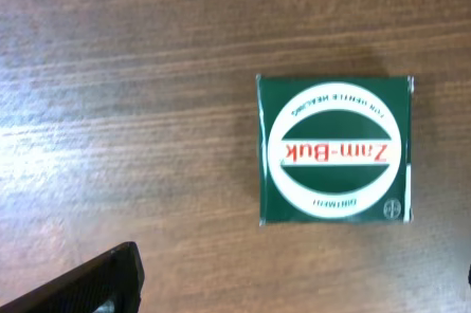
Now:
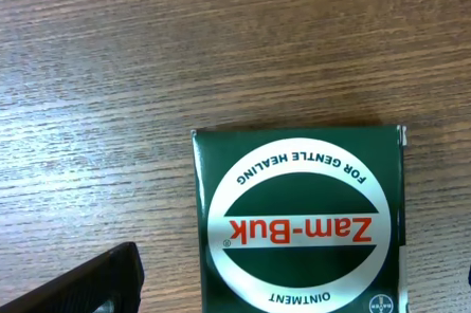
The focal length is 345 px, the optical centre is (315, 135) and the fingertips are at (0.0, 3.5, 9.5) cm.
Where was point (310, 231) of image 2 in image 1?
[343, 152]
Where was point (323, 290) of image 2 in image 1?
[351, 197]
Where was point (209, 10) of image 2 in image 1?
out of view
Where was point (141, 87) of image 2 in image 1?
[200, 45]
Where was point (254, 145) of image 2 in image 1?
[304, 86]
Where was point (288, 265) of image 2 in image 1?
[327, 178]
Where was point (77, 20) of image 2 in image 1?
out of view
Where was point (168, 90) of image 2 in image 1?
[223, 49]
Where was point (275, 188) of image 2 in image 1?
[319, 120]
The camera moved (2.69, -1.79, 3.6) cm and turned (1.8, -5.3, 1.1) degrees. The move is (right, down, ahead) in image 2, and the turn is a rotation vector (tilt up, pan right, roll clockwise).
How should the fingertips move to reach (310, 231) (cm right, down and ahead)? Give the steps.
In image 1: (343, 152)
Lens distortion: small
Without the rotation = (343, 152) rotated by (-1.8, 5.3, -1.1) degrees = (376, 162)
Shift in y = 162 − 231 = -69 px
Pixels from centre = 162 − 135 = 27 px
Depth = (focal length × move down − pixels from centre × move ahead) ÷ shift = (345 × (-1.79) − 27 × 3.6) ÷ (-69) = (-617.55 − 97.2) ÷ (-69) = -714.75 ÷ (-69) = 10.4 cm
Right of the camera = (x − centre x) × depth ÷ focal length = (310 − 315) × 10.4 ÷ 345 = -0.2 cm
Down from the camera = (y − centre y) × depth ÷ focal length = (231 − 135) × 10.4 ÷ 345 = 2.9 cm
Offset = (right, down, depth) − fingertips = (-0.2, 2.9, 10.4) − (0.0, 3.5, 9.5) = (-0.2, -0.6, 0.9) cm
Is that point where the fingertips would close? maybe
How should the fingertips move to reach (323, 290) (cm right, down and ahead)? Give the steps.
In image 1: (351, 197)
Lens distortion: small
Without the rotation = (351, 197) rotated by (-1.8, 5.3, -1.1) degrees = (385, 208)
Shift in y = 208 − 290 = -82 px
Pixels from centre = 208 − 135 = 73 px
Depth = (focal length × move down − pixels from centre × move ahead) ÷ shift = (345 × (-1.79) − 73 × 3.6) ÷ (-82) = (-617.55 − 262.8) ÷ (-82) = -880.35 ÷ (-82) = 10.7 cm
Right of the camera = (x − centre x) × depth ÷ focal length = (323 − 315) × 10.7 ÷ 345 = 0.2 cm
Down from the camera = (y − centre y) × depth ÷ focal length = (290 − 135) × 10.7 ÷ 345 = 4.8 cm
Offset = (right, down, depth) − fingertips = (0.2, 4.8, 10.7) − (0.0, 3.5, 9.5) = (0.2, 1.3, 1.2) cm
Is that point where the fingertips would close? maybe
